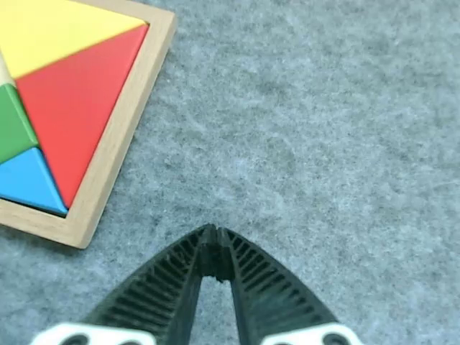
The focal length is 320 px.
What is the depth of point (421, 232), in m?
0.15
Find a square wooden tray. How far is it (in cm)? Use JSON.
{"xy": [74, 230], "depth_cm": 13.7}
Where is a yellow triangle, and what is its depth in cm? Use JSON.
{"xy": [42, 31], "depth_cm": 15.7}
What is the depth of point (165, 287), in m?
0.09
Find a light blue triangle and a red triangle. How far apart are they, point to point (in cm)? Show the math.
Light blue triangle: pixel (26, 180), depth: about 14.0 cm
Red triangle: pixel (69, 96), depth: about 15.0 cm
Difference across the image: about 4.0 cm
Depth difference = 15.0 - 14.0 = 1.0 cm
Distance = sqrt(difference across the image^2 + depth difference^2) = sqrt(4.0^2 + 1.0^2) = 4.1 cm
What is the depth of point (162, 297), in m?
0.09
